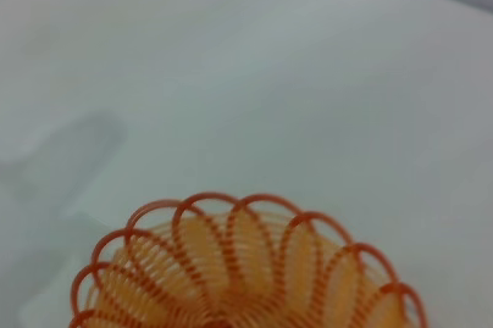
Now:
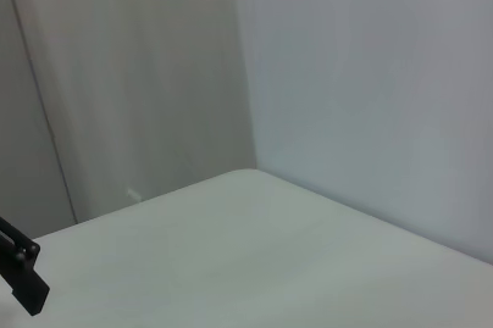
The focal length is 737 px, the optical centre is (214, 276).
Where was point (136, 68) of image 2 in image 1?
out of view
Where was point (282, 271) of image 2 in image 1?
[214, 34]
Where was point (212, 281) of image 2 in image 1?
[136, 56]
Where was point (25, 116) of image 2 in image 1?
out of view
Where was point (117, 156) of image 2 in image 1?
out of view
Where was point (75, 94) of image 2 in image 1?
out of view
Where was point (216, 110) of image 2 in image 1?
out of view
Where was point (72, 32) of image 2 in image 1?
out of view
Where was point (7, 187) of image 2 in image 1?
out of view
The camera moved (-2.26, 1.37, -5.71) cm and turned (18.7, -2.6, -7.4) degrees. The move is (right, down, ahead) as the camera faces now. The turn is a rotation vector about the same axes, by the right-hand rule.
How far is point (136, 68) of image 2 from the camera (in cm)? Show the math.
In image 1: out of view, so can't triangulate
Depth ≈ 131.7 cm
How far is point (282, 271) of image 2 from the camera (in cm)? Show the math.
In image 1: (214, 34)
Lens distortion: small
Without the rotation = (214, 34) rotated by (-18.7, 2.6, 7.4) degrees = (261, 286)
Parallax in x = 261 - 282 = -21 px
Pixels from centre = 261 - 214 = 47 px
Depth = (focal length * move right - pixels from centre * move ahead) / parallax = (737 * (-2.26) - 47 * (-5.71)) / (-21) = (-1665.62 - (-268.37)) / (-21) = -1397.25 / (-21) = 66.5 cm
